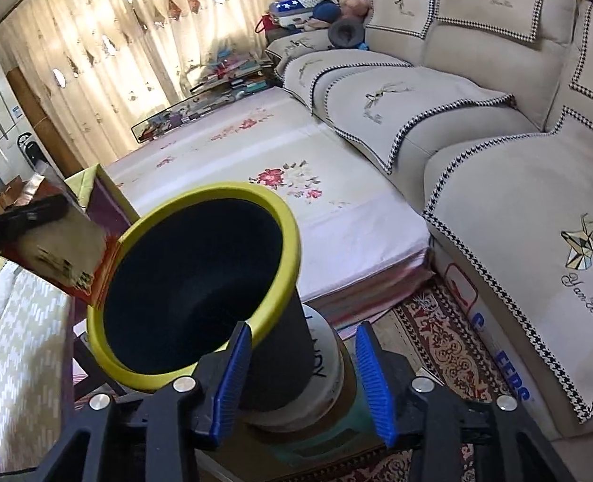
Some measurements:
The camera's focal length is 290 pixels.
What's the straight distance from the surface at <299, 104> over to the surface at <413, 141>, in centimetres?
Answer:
About 123.5 centimetres apart.
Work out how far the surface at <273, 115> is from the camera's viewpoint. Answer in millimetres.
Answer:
That's 1719 millimetres.
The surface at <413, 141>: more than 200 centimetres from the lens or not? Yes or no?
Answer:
no
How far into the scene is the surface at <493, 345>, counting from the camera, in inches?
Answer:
That's 23.9 inches.
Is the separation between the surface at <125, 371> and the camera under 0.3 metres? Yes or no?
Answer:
yes
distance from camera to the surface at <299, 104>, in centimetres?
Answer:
The camera is 175.1 centimetres from the surface at <299, 104>.
